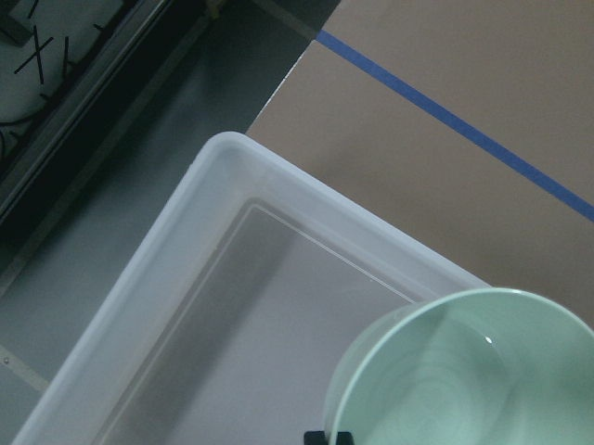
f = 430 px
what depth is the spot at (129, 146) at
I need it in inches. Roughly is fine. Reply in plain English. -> That's 45 inches.
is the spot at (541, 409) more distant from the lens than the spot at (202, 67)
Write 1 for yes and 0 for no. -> 0
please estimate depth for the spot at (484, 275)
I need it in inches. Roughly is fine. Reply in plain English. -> Its depth is about 12 inches.
